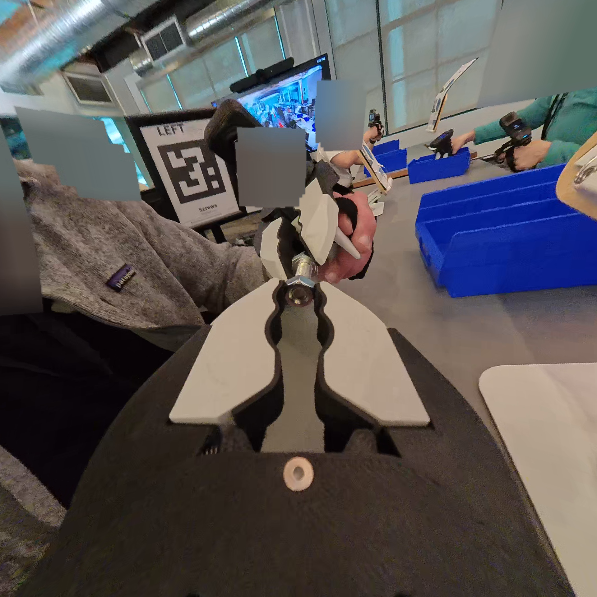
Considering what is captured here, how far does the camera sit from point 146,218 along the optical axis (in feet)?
1.238

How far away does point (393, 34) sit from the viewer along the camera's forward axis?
11.924 ft

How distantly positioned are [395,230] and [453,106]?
15.608 feet

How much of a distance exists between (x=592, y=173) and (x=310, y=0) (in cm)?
528.1

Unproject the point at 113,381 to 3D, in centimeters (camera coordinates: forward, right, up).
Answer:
(27.5, -20.3, -9.1)

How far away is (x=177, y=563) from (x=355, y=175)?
248.2 centimetres

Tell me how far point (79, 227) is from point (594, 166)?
455 millimetres

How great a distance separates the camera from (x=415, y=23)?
3.527m

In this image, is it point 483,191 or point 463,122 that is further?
point 463,122

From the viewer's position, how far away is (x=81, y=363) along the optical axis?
258 millimetres

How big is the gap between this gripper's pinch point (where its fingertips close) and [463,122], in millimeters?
5121

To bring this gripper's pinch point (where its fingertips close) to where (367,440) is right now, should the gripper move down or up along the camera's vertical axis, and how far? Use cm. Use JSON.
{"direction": "down", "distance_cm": 4.1}

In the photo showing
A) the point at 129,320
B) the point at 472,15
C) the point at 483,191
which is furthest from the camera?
the point at 472,15

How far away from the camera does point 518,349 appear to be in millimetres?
262

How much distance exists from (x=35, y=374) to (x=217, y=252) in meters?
0.289

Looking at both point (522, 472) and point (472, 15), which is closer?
point (522, 472)

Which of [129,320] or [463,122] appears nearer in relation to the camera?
[129,320]

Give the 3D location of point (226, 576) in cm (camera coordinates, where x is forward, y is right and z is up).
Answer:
(3.8, -1.1, -4.3)

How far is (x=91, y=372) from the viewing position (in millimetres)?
263

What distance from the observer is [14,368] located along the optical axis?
22.2 cm

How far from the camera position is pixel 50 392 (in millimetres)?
234

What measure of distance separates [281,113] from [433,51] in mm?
2437

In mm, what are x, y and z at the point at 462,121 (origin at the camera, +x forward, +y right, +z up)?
(3765, 2470, 2662)

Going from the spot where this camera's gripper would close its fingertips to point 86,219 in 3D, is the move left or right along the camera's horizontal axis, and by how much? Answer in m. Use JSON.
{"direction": "left", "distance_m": 0.258}

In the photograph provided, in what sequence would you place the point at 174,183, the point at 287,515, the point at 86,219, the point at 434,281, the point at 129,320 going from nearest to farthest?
the point at 287,515 → the point at 129,320 → the point at 86,219 → the point at 434,281 → the point at 174,183

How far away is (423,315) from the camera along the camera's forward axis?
1.127 ft

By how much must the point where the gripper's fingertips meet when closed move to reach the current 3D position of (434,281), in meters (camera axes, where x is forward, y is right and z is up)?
(0.256, 0.218, 0.019)
